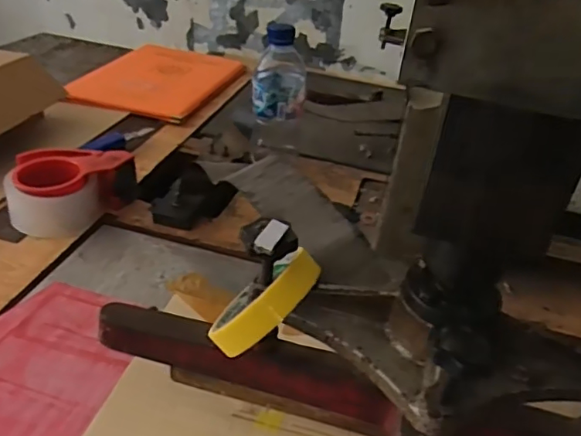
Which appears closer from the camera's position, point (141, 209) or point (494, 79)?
point (494, 79)

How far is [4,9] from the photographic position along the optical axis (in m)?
1.97

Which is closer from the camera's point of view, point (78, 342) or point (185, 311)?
point (78, 342)

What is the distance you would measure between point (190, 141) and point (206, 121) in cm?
8.4

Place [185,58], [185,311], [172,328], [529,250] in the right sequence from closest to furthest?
[529,250]
[172,328]
[185,311]
[185,58]

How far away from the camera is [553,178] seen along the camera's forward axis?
268 mm

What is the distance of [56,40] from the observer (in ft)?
4.49

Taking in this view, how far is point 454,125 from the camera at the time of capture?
270 millimetres

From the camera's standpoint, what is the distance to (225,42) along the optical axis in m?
1.84

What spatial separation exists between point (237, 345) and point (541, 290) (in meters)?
0.44

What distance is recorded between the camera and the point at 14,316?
1.727 feet

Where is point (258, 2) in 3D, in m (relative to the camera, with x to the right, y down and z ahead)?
(-0.102, -0.685, 1.753)

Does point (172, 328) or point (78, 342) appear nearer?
point (172, 328)

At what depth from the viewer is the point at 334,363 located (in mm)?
408

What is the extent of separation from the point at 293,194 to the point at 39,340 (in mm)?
270

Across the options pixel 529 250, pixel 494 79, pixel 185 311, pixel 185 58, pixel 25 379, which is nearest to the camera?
pixel 494 79

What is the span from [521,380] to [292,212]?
21.9cm

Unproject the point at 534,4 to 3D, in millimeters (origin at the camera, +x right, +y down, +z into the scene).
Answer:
(100, -88, 226)

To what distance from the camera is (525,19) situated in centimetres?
22.9

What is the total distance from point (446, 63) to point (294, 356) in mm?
245

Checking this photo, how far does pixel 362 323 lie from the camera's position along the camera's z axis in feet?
1.22

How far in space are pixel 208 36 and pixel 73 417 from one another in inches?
62.63

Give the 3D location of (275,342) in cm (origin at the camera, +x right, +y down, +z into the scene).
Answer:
(-1.1, 9.2, 40.8)
